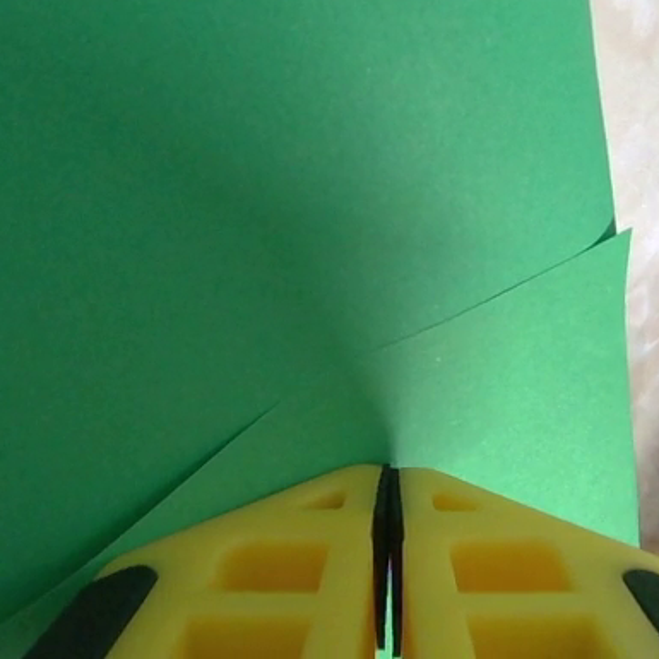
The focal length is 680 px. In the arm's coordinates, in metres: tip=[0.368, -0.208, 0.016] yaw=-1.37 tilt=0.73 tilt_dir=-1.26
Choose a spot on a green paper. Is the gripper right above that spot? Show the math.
Green paper: pixel (528, 355)
Spot straight below the gripper: (385, 497)
Error right in the picture ≈ 0.029 m
Error up in the picture ≈ 0.012 m
Picture right, in the arm's axes = (cos(yaw), sin(yaw)) = (cos(-1.37), sin(-1.37)) = (0.199, -0.980)
Picture up, in the arm's axes = (-sin(yaw), cos(yaw)) = (0.980, 0.199)
Move = error right * picture right + error up * picture up = 0.029 * (0.199, -0.980) + 0.012 * (0.980, 0.199) = (0.018, -0.026) m
Goal = tip + move = (0.368, -0.208) + (0.018, -0.026) = (0.386, -0.234) m
Distance to move = sqrt(0.018^2 + (-0.026)^2) = 0.032 m
Lined up (within 0.02 m)? 0.032 >= 0.02, so no
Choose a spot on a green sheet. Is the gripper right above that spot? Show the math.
Green sheet: pixel (216, 115)
Spot straight below the gripper: (385, 497)
Error right in the picture ≈ -0.021 m
Error up in the picture ≈ 0.056 m
Picture right, in the arm's axes = (cos(yaw), sin(yaw)) = (cos(-1.37), sin(-1.37)) = (0.199, -0.980)
Picture up, in the arm's axes = (-sin(yaw), cos(yaw)) = (0.980, 0.199)
Move = error right * picture right + error up * picture up = -0.021 * (0.199, -0.980) + 0.056 * (0.980, 0.199) = (0.051, 0.032) m
Goal = tip + move = (0.368, -0.208) + (0.051, 0.032) = (0.419, -0.176) m
Distance to move = sqrt(0.051^2 + 0.032^2) = 0.060 m
Lined up (within 0.02 m)? 0.060 >= 0.02, so no
